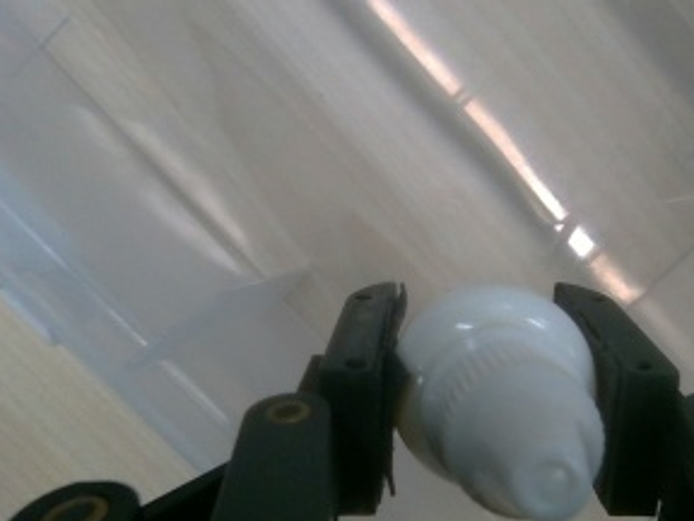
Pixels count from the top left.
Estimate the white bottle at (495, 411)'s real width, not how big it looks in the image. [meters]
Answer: 0.030m
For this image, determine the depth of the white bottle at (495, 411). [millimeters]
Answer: 69mm
